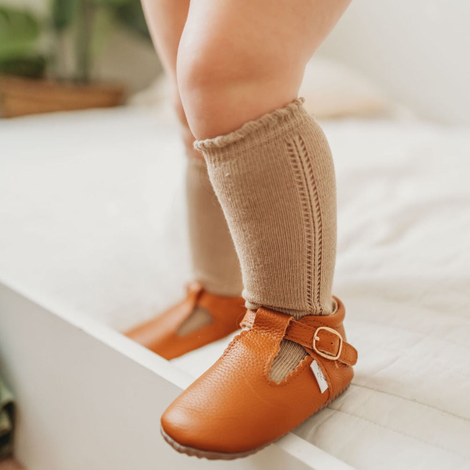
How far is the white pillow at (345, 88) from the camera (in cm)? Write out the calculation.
Endpoints: (301, 83), (390, 109)
Physical size ≈ 32.2 cm
Size in the image = √((390 - 301)² + (109 - 83)²) = 93 px
Focal length ≈ 510 px
Depth = focal length · physical size / size in the image = 510 · 32.2 / 93 = 176.6 cm
